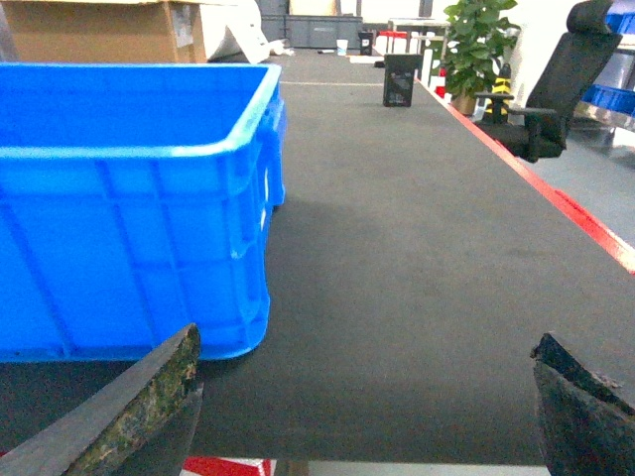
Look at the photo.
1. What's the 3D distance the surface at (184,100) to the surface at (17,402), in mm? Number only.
367
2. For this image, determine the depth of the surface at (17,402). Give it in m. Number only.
0.27
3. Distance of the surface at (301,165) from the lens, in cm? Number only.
69
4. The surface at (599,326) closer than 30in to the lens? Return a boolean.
true
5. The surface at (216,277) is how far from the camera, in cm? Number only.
26
